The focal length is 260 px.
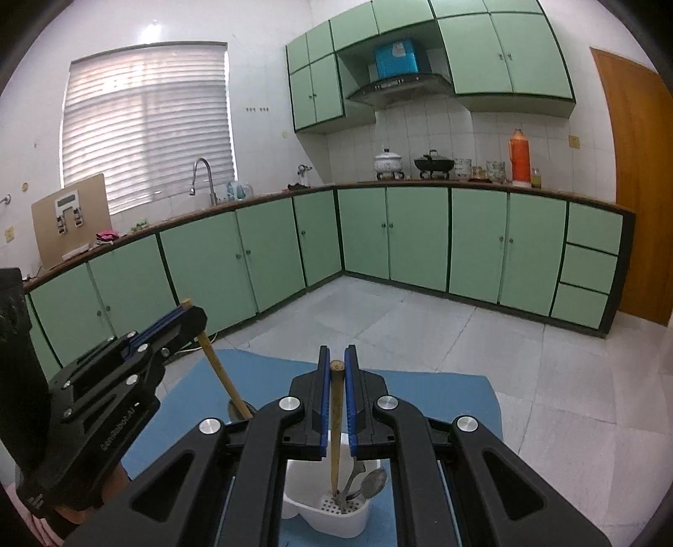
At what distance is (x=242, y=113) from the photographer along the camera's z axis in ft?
5.690

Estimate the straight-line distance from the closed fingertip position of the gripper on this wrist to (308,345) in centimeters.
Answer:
131.9

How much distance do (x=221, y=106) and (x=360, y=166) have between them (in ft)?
4.688

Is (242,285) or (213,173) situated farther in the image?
(213,173)

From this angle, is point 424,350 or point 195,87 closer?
point 424,350

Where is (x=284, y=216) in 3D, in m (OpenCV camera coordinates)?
(-0.350, -0.480, 1.689)

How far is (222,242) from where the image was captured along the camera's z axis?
1.391 m

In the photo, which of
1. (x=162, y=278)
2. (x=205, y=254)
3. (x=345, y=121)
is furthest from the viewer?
(x=345, y=121)

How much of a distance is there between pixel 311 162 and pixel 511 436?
2655mm

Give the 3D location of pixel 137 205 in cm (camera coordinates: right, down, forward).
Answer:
(-138.9, -56.8, 134.5)

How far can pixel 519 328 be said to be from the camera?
4.020ft

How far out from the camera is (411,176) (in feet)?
6.677

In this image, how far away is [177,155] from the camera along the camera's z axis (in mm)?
1469

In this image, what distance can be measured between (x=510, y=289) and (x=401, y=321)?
722 millimetres

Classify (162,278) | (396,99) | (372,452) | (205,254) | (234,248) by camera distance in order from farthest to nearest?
(396,99), (234,248), (205,254), (162,278), (372,452)

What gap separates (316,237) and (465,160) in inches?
47.67

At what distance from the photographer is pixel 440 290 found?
1.687 m

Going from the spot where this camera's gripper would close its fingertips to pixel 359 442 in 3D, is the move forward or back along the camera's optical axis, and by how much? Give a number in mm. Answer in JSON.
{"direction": "back", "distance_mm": 67}

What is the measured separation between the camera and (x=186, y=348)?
1353mm

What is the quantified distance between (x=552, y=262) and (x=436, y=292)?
2.803 ft

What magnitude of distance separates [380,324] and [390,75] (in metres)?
1.687

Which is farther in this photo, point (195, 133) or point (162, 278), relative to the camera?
point (195, 133)

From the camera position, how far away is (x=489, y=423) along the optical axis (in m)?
0.293

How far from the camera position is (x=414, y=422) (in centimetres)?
6.5

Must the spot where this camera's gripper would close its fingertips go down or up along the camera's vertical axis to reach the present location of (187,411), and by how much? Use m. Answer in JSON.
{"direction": "down", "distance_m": 0.187}

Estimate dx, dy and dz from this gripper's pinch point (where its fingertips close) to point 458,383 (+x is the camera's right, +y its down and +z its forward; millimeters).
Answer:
(206, 127, 253)

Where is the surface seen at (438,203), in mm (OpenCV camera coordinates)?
(634, -515, 1454)
